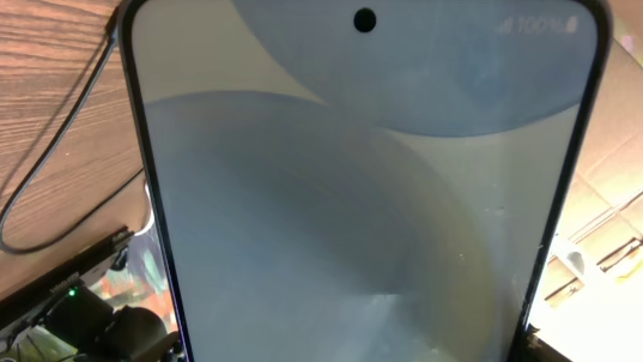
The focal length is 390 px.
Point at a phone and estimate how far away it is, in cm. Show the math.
Pixel: (362, 124)
Opposite edges: (156, 213), (558, 213)
Apparent size = 558 - 156 = 402 px
Real size: about 7.6 cm
Distance = focal length * real size / apparent size = 390 * 7.6 / 402 = 7.4 cm
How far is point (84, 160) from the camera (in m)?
0.37
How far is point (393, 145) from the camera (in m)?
0.07
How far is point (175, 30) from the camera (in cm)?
6.1
